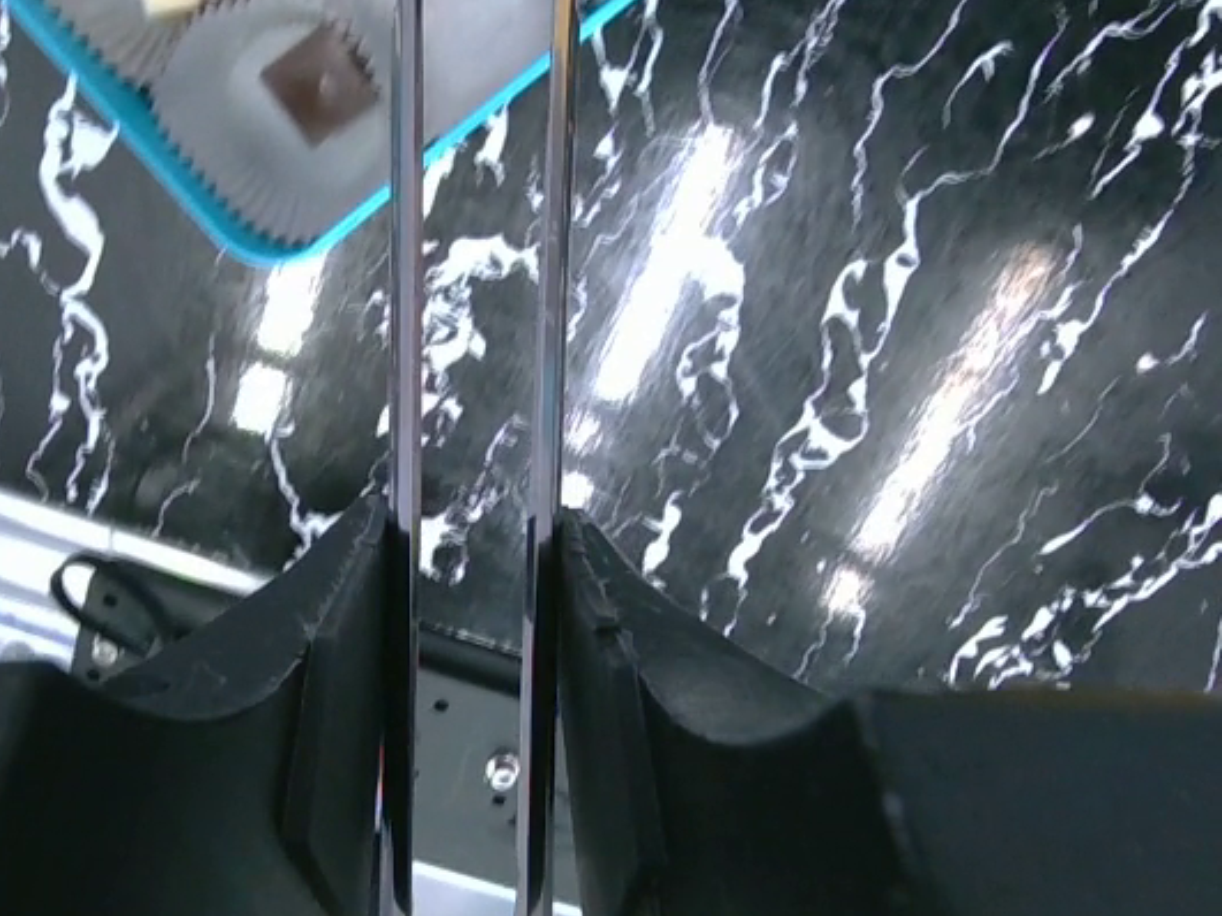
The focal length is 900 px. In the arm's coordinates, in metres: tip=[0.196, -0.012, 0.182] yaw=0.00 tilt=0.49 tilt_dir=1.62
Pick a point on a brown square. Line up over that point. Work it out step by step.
Brown square: pixel (318, 84)
Spot straight below the gripper: (498, 277)
Gap right in the image ≈ -0.054 m
Gap up in the image ≈ 0.063 m
Image right, in the arm's axes = (cos(yaw), sin(yaw)) = (cos(0.00), sin(0.00)) = (1.000, 0.000)
Image up, in the arm's axes = (-sin(yaw), cos(yaw)) = (0.000, 1.000)
Move = gap right · image right + gap up · image up = -0.054 · (1.000, 0.000) + 0.063 · (0.000, 1.000) = (-0.054, 0.063) m
Target = tip + move = (0.196, -0.012) + (-0.054, 0.063) = (0.142, 0.051) m
Distance to move = √((-0.054)² + 0.063²) = 0.083 m
Already lined up (within 0.02 m)? 0.083 ≥ 0.02, so no
